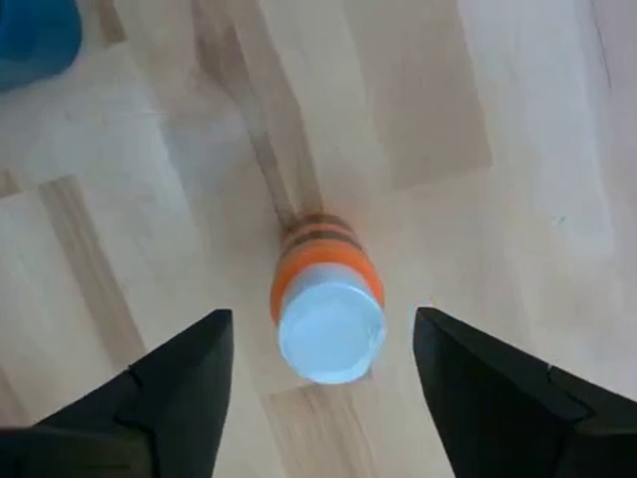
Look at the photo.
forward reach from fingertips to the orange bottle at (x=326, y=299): 0.4 inches
